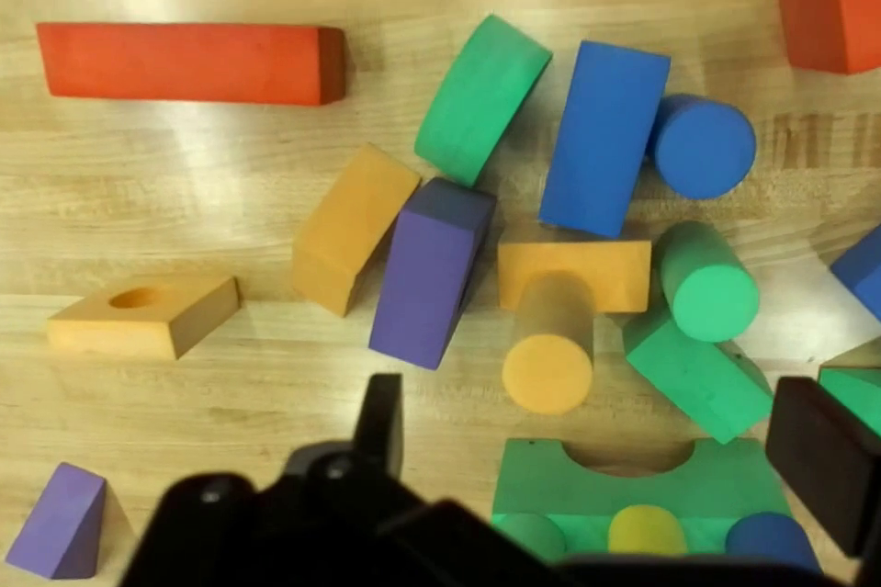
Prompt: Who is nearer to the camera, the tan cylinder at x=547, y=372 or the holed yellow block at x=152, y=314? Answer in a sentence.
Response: When the tan cylinder at x=547, y=372 and the holed yellow block at x=152, y=314 are compared by distance to the camera, the closer is the tan cylinder.

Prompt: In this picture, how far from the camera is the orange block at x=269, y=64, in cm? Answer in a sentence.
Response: The camera sees the orange block at x=269, y=64 at a depth of 32.7 cm.

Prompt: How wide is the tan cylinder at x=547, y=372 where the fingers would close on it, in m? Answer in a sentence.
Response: In reality, the tan cylinder at x=547, y=372 is 0.032 m wide.

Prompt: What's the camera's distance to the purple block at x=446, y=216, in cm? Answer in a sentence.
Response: The purple block at x=446, y=216 appears at a camera distance of 31.1 cm.

